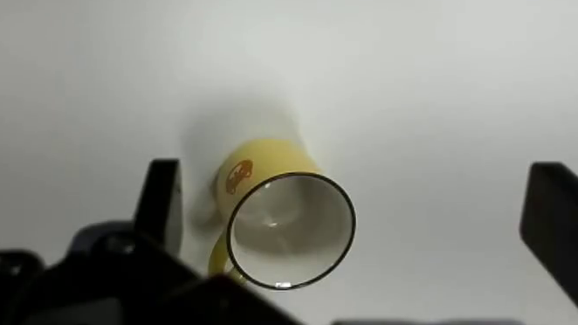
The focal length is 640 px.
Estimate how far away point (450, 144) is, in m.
0.567
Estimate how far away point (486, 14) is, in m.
0.533
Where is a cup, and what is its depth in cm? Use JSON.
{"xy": [285, 207], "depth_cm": 54.6}
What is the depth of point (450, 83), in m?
0.548
